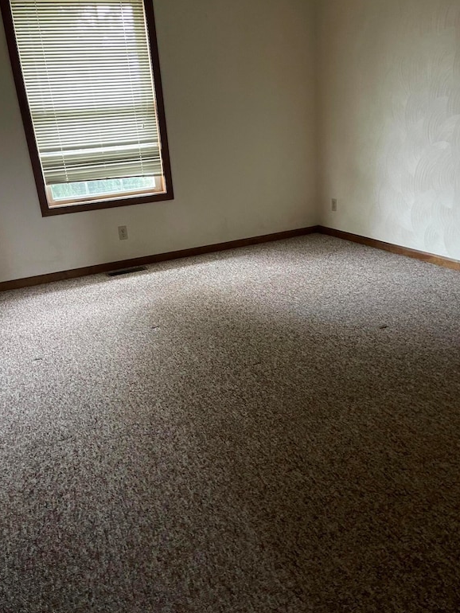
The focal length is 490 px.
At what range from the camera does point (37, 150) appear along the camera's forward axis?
12.1 feet

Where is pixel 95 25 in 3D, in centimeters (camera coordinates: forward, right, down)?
(365, -101, -210)

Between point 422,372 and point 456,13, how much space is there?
2.36 meters

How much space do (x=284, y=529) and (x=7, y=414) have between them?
1342 millimetres

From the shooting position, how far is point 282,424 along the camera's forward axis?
1.87m

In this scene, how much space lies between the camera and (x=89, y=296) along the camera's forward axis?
11.7 feet

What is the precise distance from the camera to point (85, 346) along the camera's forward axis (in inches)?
107

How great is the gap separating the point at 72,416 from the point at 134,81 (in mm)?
2890

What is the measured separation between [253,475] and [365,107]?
3.37 m

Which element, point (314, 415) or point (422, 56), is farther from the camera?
point (422, 56)

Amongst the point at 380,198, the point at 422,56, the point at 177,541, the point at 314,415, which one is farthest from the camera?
the point at 380,198

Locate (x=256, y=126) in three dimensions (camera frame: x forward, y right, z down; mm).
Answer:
(4348, 239, -1610)

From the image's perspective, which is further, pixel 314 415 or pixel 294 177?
pixel 294 177

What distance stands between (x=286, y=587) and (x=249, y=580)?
0.09 m

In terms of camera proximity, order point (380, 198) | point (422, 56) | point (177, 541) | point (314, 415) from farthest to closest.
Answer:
1. point (380, 198)
2. point (422, 56)
3. point (314, 415)
4. point (177, 541)

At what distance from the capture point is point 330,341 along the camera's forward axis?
8.31 feet

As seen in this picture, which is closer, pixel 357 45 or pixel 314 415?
pixel 314 415

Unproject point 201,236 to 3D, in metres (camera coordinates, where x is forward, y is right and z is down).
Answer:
(4.41, -0.26, -0.64)

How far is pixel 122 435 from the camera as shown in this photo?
190 centimetres

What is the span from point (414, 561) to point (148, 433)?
1.03 m

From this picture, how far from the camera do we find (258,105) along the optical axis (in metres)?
4.30

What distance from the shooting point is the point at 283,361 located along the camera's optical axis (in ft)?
7.77

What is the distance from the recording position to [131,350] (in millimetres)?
2622
